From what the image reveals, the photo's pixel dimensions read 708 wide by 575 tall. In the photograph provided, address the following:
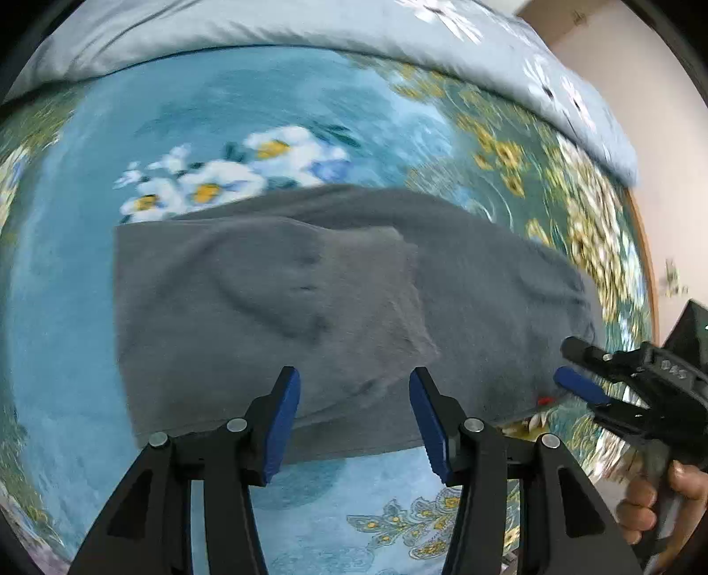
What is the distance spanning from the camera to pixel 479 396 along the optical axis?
0.174 meters

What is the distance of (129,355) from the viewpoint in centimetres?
13.2

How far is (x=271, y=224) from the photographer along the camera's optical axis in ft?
0.550

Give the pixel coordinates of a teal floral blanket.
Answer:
(221,115)

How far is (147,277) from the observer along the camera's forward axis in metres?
0.142

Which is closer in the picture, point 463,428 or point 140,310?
point 463,428

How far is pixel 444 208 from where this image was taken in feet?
0.676

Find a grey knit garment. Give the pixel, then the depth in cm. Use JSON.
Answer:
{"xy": [310, 310], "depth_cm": 16.1}

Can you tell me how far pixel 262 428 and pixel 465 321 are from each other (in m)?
0.159

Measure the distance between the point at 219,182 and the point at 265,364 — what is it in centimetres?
15.6

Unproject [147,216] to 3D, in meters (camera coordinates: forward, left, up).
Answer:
(0.181, 0.178, 0.064)

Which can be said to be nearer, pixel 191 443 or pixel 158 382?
pixel 191 443

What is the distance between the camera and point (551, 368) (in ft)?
0.607

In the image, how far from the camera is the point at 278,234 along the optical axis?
0.167 meters

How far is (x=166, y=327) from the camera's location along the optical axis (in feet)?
0.469

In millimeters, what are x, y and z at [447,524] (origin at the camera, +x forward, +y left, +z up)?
(170, -88, -220)

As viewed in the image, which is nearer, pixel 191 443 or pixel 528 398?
pixel 191 443

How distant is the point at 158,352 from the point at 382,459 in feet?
0.590

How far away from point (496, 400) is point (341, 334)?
0.131m
